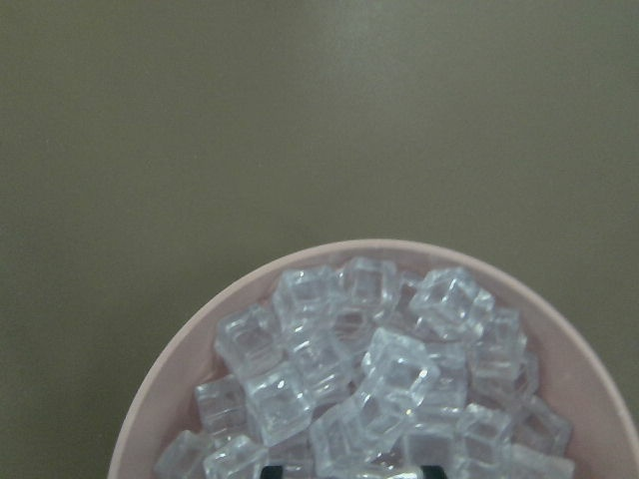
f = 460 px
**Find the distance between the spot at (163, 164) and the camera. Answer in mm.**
305 mm from the camera.

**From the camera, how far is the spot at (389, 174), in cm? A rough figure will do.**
30 cm or so.

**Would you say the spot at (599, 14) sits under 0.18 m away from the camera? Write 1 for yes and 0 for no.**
0

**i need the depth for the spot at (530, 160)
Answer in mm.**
The spot at (530, 160) sits about 294 mm away.

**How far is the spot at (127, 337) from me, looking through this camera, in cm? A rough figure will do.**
The spot at (127, 337) sits about 28 cm away.

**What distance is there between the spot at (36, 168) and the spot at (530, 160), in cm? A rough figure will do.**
Roughly 32 cm.

